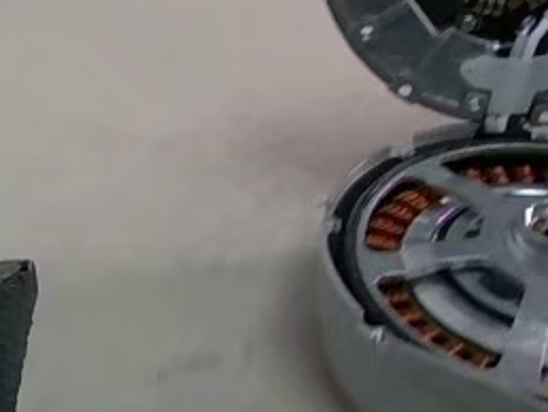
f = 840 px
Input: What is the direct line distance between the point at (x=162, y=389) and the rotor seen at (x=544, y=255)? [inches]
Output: 3.1 inches
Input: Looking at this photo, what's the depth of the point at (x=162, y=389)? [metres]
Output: 0.166 metres
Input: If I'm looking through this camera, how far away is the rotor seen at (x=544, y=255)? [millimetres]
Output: 163 millimetres
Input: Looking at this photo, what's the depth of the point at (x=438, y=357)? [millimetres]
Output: 142 millimetres
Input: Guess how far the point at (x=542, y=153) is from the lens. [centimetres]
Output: 18.6 centimetres
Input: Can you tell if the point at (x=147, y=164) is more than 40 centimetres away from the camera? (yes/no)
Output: no
